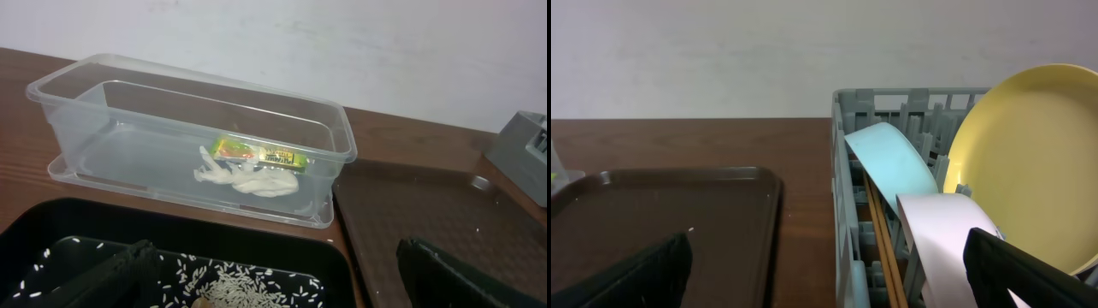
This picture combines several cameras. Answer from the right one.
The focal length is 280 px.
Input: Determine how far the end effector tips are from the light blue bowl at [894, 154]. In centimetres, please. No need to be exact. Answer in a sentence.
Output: The distance separating the light blue bowl at [894, 154] from the fingertips is 17 centimetres.
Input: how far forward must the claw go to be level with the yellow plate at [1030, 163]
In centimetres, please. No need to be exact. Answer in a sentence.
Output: Looking down the gripper's axis, the fingertips are behind the yellow plate at [1030, 163] by 15 centimetres.
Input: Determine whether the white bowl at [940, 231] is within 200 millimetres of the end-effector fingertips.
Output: Yes
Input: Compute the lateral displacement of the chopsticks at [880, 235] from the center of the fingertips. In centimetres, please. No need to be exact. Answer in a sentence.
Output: I need to move sideways to line up with the chopsticks at [880, 235], and the move is 6 centimetres right.
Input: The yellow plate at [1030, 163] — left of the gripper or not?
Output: No
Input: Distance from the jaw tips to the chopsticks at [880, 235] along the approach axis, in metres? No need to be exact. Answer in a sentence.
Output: The chopsticks at [880, 235] lies ahead of the gripper tips, along the gripper axis, by 0.16 metres.
